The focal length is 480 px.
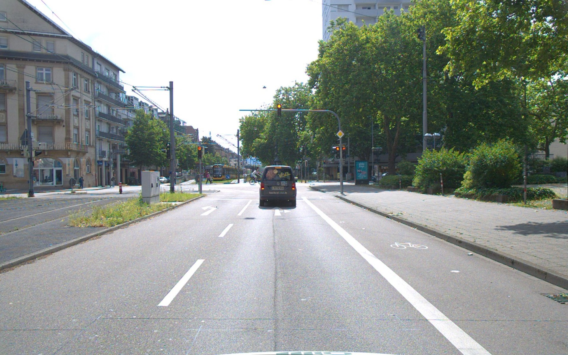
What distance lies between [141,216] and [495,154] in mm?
14653

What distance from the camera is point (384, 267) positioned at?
7.93 m

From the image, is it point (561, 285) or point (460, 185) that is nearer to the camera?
point (561, 285)

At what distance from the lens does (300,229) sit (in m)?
13.3

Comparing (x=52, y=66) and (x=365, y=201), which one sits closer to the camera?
(x=365, y=201)

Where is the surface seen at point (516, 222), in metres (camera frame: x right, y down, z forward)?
(5.94, 1.20, 12.48)

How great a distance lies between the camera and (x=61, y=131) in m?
60.6

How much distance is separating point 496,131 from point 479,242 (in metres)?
43.7

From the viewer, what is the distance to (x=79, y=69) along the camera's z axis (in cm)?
6352

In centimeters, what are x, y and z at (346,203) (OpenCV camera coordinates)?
(303, 142, 2498)

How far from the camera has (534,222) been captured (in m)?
12.5

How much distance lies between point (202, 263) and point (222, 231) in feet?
14.8

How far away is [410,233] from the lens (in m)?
12.4

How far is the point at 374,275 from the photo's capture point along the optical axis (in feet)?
24.5

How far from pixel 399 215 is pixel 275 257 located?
835 centimetres

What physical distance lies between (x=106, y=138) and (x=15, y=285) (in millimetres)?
73343

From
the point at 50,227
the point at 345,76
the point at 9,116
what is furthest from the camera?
the point at 9,116

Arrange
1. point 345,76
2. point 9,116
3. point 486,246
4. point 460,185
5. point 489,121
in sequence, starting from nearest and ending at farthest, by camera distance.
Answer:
point 486,246 < point 460,185 < point 345,76 < point 489,121 < point 9,116

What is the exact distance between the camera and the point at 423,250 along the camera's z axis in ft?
31.8

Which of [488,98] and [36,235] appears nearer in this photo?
[36,235]

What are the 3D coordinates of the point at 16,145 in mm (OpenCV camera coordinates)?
(-33149, -3415, 58240)

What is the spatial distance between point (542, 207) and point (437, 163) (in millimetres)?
11597

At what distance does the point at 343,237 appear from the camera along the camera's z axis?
37.8 ft
